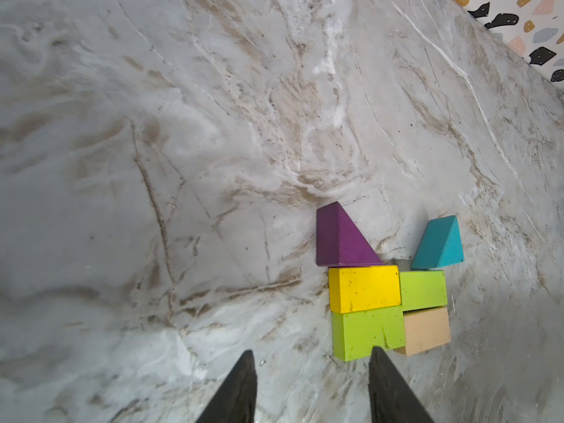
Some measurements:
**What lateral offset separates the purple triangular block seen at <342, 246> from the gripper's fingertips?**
2.0 centimeters to the right

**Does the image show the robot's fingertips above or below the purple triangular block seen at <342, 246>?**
below

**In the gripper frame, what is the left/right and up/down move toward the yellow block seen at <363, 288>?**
3.8 centimeters to the right / 4.4 centimeters down

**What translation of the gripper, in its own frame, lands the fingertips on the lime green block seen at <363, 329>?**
3.7 centimeters to the right / 6.5 centimeters down / 6.9 centimeters forward

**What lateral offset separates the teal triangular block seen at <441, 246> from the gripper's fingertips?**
11.6 centimeters to the right

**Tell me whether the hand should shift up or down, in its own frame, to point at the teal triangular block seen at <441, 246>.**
down

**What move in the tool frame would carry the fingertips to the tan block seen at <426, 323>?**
9.8 centimeters to the right / 8.9 centimeters down / 9.5 centimeters forward

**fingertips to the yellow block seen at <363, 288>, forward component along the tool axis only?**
8.6 centimeters

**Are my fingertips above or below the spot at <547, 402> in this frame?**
above

